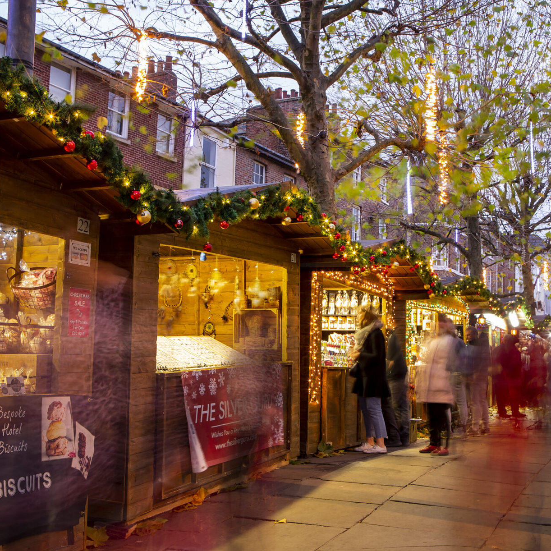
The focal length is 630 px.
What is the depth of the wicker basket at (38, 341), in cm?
487.1
